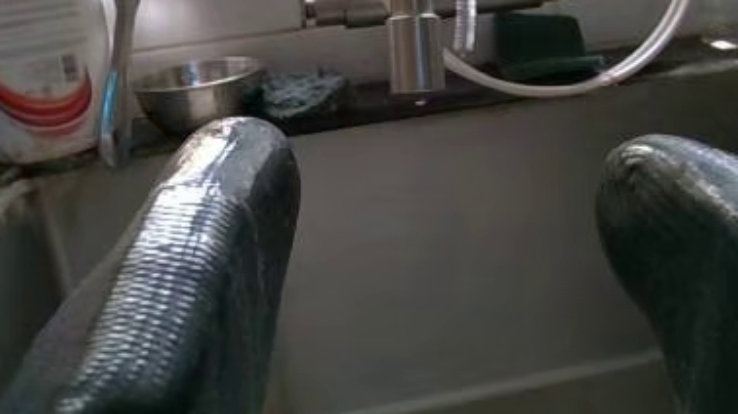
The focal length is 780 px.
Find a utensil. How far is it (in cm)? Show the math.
Location: (188, 96)
Endpoints: (145, 112), (264, 73)
Apparent size = sqrt((264 - 145)^2 + (112 - 73)^2) = 125 px
Actual size ≈ 7.8 cm
Distance from the camera = focal length * actual size / apparent size = 780 * 7.8 / 125 = 48.7 cm
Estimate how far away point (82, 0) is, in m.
0.471
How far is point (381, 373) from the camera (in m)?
0.557
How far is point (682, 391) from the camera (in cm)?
8.5
